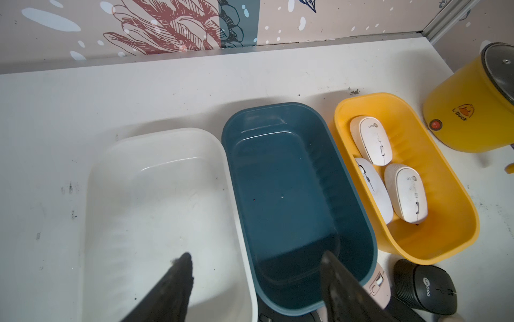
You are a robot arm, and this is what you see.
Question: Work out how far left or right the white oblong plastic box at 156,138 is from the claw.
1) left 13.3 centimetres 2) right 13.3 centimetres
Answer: 1

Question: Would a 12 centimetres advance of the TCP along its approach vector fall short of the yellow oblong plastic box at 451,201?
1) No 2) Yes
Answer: 2

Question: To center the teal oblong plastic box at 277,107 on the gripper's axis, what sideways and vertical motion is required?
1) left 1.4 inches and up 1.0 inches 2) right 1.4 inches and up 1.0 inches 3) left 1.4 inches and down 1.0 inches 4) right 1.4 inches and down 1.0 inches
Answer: 2

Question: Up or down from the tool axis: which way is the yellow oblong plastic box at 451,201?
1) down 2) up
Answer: 1

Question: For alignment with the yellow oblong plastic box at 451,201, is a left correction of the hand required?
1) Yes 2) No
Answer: 2

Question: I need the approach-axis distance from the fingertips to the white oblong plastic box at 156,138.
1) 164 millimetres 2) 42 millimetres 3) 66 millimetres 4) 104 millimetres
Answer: 1

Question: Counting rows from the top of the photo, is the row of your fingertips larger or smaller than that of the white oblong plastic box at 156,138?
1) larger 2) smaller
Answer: 1

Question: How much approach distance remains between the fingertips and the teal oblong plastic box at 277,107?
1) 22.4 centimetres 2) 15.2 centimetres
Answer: 1

